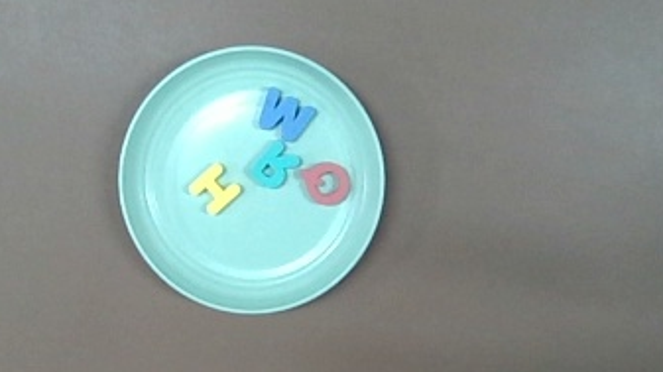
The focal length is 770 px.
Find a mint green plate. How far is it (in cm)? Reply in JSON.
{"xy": [292, 225], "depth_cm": 59.5}
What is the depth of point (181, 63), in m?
0.580
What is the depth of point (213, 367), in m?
0.631
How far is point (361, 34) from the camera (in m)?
0.567
